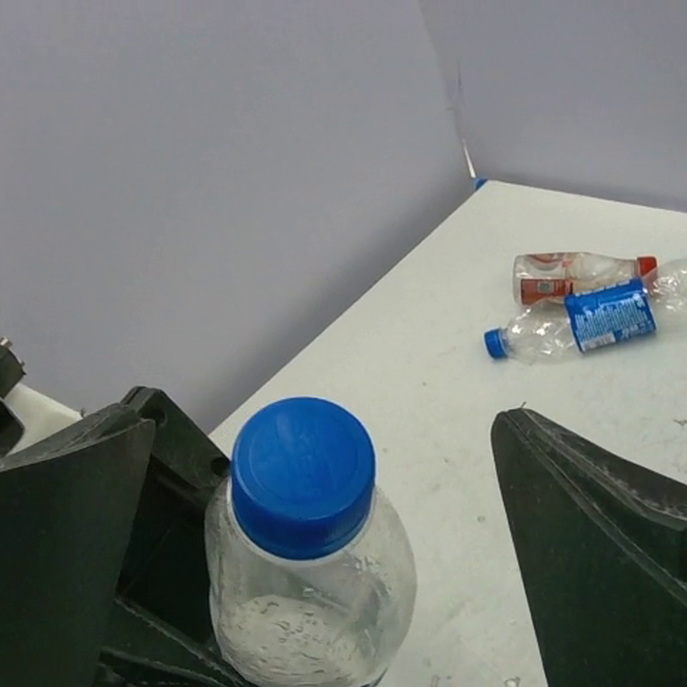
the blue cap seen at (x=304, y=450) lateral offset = left by 0.003 m
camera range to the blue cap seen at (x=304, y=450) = 0.129 m
